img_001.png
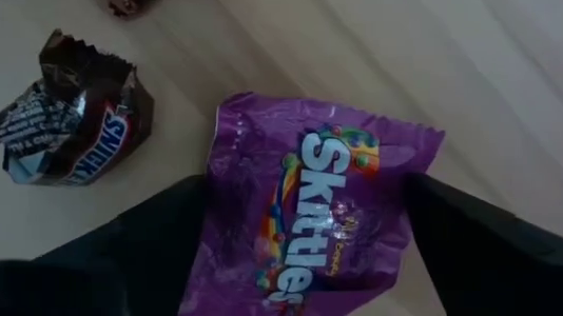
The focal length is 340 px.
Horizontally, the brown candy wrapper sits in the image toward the left.
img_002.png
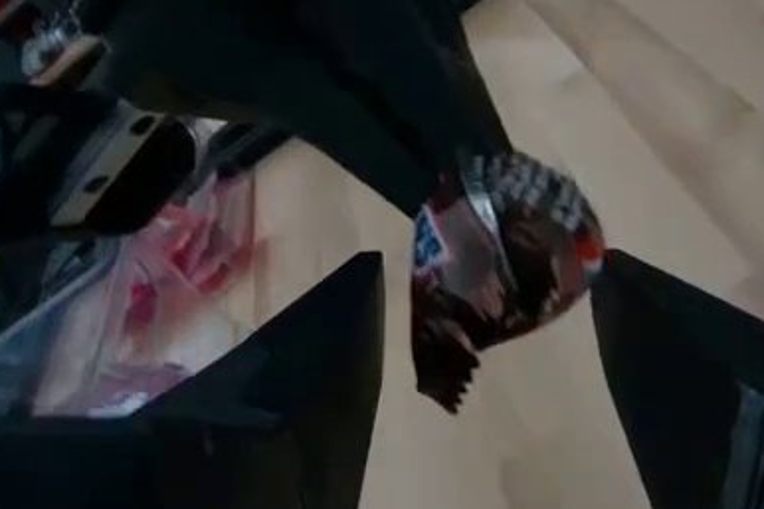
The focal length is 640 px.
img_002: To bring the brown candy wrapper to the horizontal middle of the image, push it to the left.
